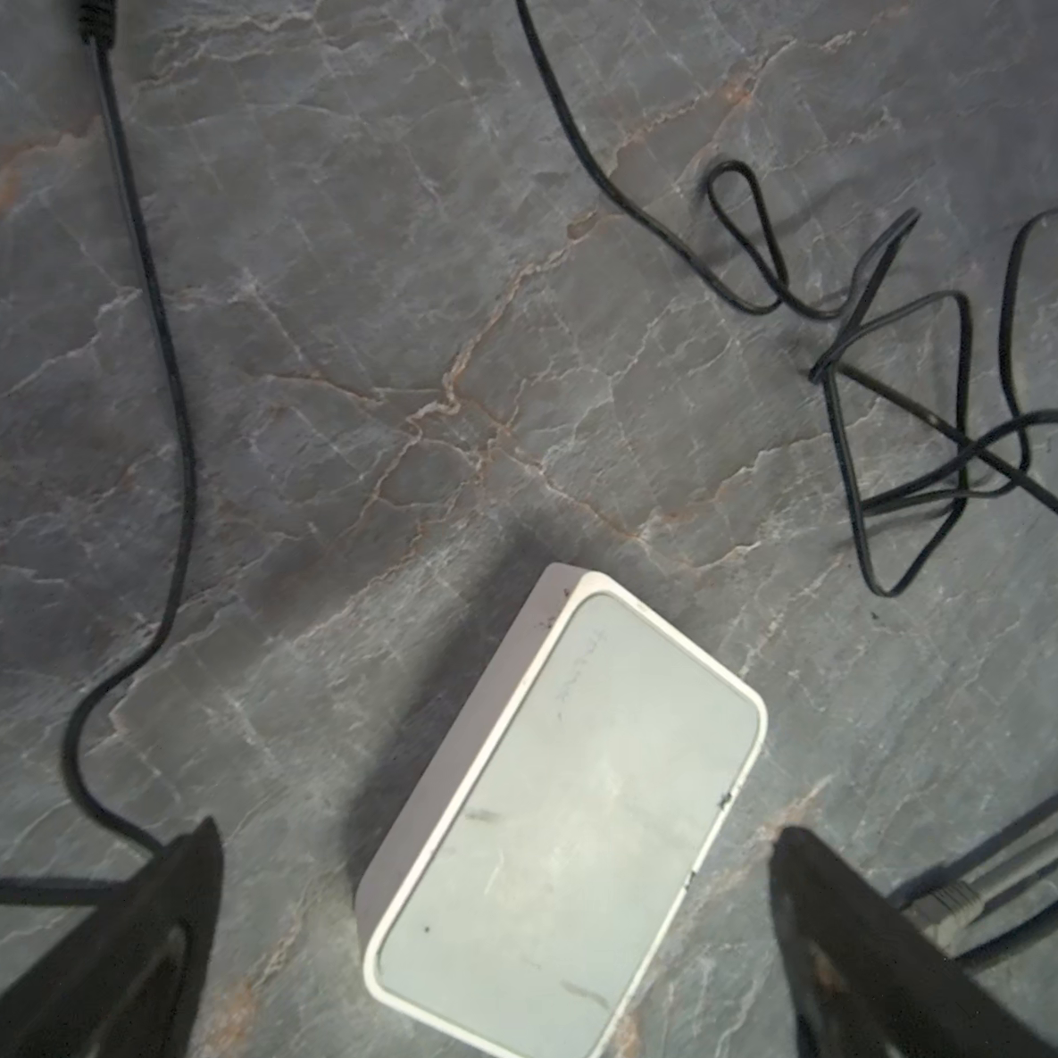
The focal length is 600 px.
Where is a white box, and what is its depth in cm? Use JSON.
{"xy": [520, 890], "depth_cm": 14.4}
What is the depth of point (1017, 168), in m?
0.21
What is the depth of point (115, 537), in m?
0.14
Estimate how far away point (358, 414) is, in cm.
15.0
